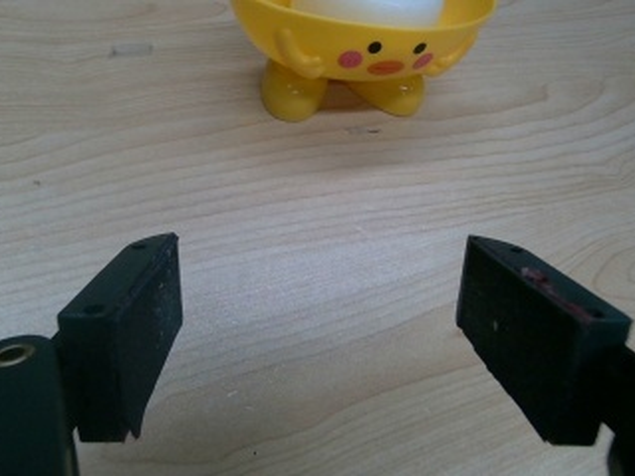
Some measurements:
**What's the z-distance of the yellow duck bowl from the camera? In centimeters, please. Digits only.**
18.3

